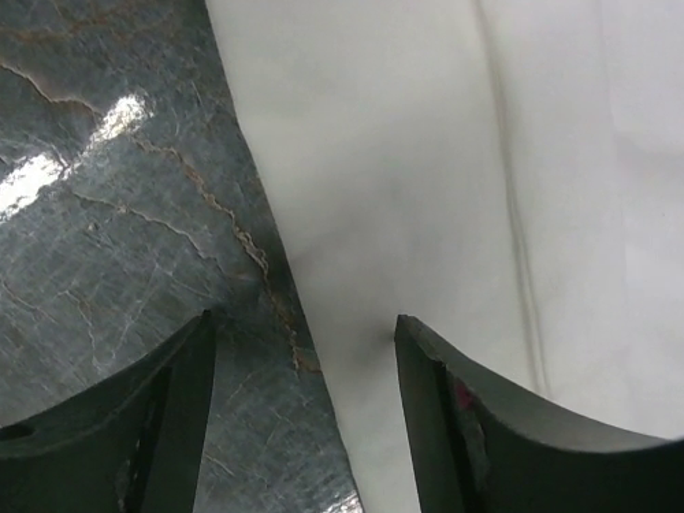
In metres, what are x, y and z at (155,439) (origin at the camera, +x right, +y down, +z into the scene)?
(-0.032, 0.031, 0.090)

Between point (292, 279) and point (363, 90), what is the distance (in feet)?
0.188

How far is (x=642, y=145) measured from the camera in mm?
171

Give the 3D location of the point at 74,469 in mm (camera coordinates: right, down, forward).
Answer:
(-31, 25, 60)

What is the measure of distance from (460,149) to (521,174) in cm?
2.1

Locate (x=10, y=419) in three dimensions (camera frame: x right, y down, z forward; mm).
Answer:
(-93, 46, 143)

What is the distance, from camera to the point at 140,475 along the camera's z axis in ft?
0.272

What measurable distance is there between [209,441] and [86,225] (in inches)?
2.83

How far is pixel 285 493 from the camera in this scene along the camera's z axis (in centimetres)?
16.3

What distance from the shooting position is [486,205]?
16.2 centimetres

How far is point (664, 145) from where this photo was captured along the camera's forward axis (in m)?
0.173

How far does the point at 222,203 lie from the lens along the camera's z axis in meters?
0.148

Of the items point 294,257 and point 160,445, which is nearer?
point 160,445

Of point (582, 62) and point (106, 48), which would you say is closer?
point (106, 48)

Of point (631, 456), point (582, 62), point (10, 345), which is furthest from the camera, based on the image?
point (582, 62)

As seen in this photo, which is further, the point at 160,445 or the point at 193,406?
the point at 193,406

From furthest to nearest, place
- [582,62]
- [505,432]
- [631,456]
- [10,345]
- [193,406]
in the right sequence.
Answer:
[582,62] → [10,345] → [193,406] → [505,432] → [631,456]

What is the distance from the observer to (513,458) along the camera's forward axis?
0.067m

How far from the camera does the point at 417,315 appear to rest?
0.162 m

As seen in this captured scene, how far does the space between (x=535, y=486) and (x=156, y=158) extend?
121mm

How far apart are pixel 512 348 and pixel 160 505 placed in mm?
115

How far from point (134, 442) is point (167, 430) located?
17 mm

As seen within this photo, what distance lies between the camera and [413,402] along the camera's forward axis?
12.9cm
